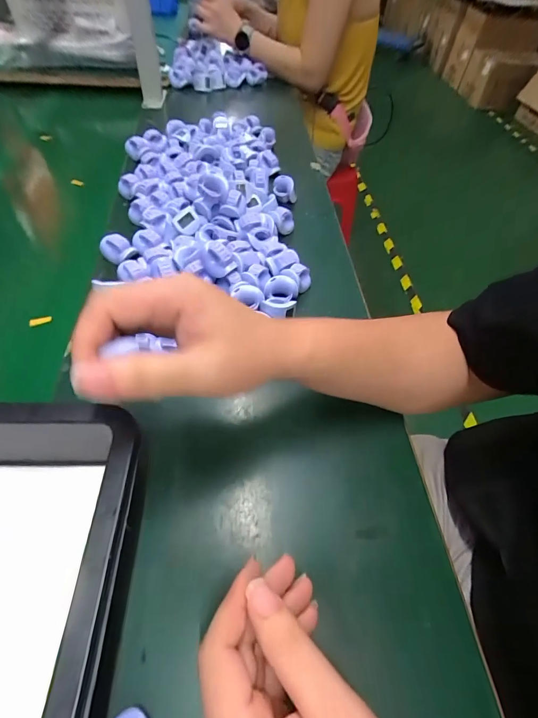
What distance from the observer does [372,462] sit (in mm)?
316

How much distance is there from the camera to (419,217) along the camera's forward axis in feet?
5.555

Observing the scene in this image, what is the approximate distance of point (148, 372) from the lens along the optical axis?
18.6 cm

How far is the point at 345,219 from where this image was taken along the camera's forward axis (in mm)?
1199

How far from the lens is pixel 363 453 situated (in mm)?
322

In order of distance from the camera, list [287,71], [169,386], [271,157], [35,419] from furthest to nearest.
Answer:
[287,71]
[271,157]
[35,419]
[169,386]

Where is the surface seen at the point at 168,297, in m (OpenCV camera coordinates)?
(-0.056, -0.034, 0.196)

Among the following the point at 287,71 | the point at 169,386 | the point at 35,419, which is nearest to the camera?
the point at 169,386

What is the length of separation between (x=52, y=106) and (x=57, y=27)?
16.5 cm

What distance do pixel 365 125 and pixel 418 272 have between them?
87.8cm

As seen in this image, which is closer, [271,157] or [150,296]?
[150,296]

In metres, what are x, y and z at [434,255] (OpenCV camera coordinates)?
(0.825, -0.520, 1.750)

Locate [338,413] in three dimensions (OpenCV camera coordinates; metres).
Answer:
(0.071, 0.056, 0.358)

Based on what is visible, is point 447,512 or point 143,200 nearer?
point 447,512

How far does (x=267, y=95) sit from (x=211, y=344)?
954mm

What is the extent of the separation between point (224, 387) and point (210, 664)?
0.136m

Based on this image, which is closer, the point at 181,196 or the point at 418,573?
the point at 418,573

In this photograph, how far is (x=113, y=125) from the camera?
31.48 inches

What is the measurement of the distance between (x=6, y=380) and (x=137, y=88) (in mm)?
666

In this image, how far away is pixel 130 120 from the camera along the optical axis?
780 millimetres

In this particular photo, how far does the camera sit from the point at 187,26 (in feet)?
3.437

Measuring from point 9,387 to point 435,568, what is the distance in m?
0.706

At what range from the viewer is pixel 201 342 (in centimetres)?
20.1
